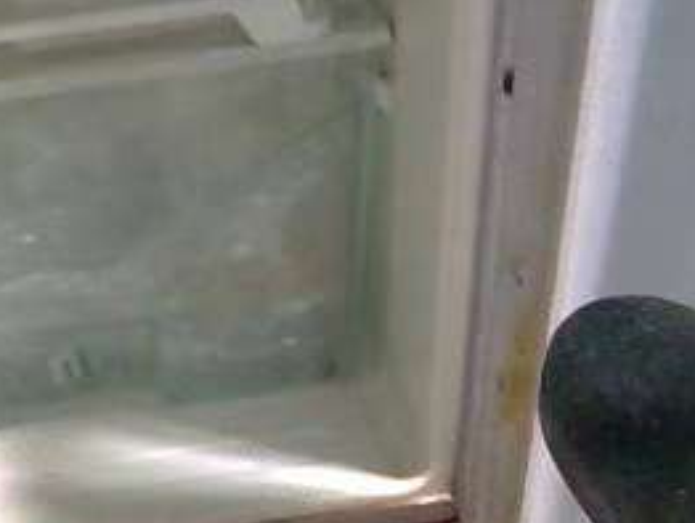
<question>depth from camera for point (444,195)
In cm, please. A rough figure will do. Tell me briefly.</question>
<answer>48 centimetres, roughly.</answer>
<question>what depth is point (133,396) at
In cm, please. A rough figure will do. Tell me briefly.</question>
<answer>Approximately 62 centimetres.</answer>
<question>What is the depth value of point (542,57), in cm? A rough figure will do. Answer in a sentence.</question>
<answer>The camera is 38 centimetres from point (542,57).</answer>
